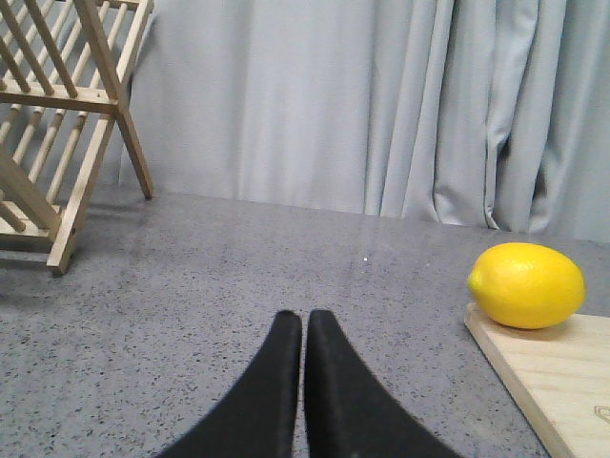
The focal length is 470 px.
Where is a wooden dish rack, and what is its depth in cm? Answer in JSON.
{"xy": [32, 215], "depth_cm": 37.4}
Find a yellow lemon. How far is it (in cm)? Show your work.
Location: (528, 285)
Edges: (526, 243), (526, 328)
Size in pixels = 328 - 243 = 85 px
Real size ≈ 6.2 cm
Distance from the camera = focal length · real size / size in pixels = 470 · 6.2 / 85 = 34.3 cm
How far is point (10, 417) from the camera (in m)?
0.244
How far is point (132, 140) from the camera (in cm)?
54.4
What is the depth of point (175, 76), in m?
0.664
